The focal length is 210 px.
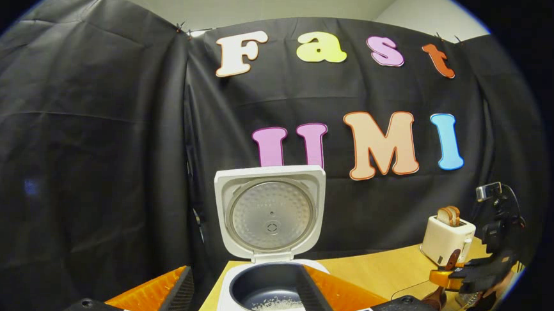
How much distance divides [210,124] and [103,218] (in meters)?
0.593

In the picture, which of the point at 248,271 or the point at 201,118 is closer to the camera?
the point at 248,271

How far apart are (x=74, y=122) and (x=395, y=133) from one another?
104.5cm

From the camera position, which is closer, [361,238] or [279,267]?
[279,267]

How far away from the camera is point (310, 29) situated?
829 millimetres

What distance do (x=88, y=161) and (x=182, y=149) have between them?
0.420 m

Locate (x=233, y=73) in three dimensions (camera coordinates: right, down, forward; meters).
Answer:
(-0.186, -0.448, 0.883)

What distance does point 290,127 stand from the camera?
82.2cm

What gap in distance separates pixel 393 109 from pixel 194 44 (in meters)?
1.054

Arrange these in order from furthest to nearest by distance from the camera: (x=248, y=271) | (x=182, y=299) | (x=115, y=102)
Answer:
(x=115, y=102) → (x=248, y=271) → (x=182, y=299)

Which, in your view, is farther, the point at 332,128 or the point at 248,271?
the point at 332,128

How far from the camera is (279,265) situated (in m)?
0.407

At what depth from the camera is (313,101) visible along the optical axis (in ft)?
2.634

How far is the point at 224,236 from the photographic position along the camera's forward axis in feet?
1.327

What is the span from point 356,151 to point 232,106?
0.556 metres

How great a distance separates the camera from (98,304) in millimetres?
40

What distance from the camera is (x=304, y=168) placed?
39.8cm

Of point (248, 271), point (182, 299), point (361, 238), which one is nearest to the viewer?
point (182, 299)

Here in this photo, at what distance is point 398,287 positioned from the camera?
0.409 metres

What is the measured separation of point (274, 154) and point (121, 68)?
26.98 inches

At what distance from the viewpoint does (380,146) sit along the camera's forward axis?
2.438 feet

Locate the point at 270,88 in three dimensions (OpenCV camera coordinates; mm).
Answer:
(-20, -332, 848)

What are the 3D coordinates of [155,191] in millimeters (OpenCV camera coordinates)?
(-417, 133, 604)
